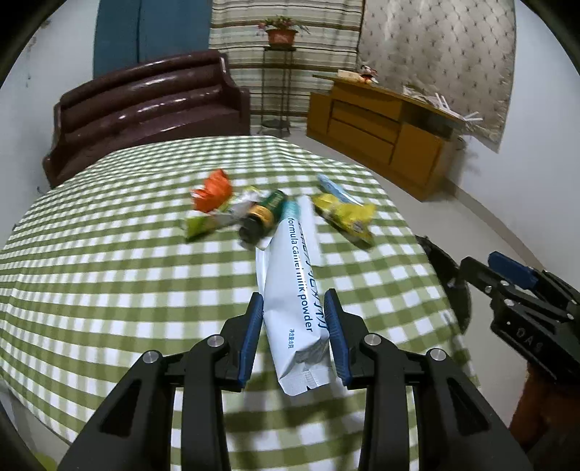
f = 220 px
real distance the spot at pixel (146, 323) to the spot at pixel (392, 209):
11.9 inches
the spot at pixel (444, 209) distance from the spot at pixel (176, 312):
70.5 inches
the spot at pixel (422, 125) vs the spot at pixel (241, 281) closest:
the spot at pixel (241, 281)
the spot at pixel (444, 209) depth value:
55.1 inches
distance from camera to the spot at pixel (146, 323):
5.6 inches
